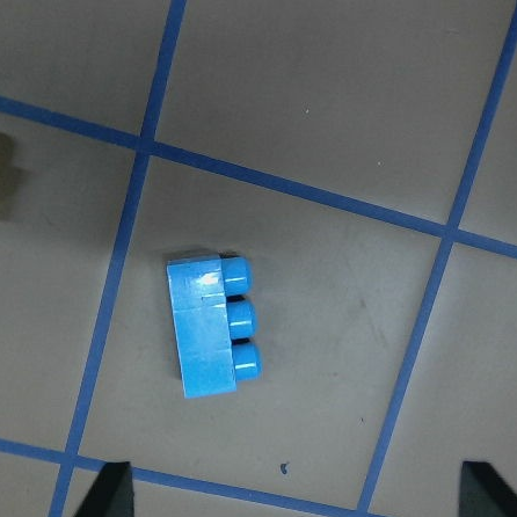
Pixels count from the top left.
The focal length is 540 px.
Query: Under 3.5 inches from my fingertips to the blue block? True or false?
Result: False
